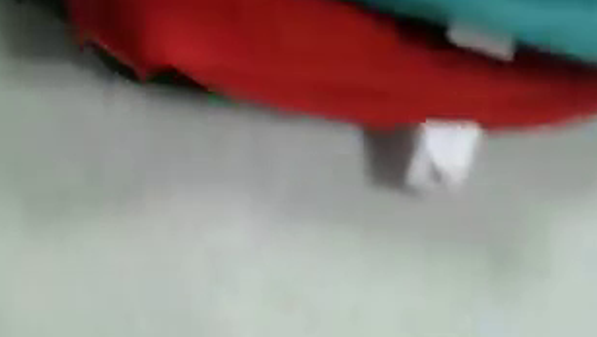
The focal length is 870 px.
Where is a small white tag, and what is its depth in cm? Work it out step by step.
Position in the image: (442, 154)
Edge pixels: (436, 189), (450, 122)
Span in the image = sqrt((450 - 436)^2 + (189 - 122)^2) = 68 px
Real span ≈ 1.6 cm
Depth = focal length * real span / span in the image = 870 * 1.6 / 68 = 20.5 cm
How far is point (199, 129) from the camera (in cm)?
20.2
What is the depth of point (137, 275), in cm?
19.2
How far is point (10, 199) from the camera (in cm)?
18.9
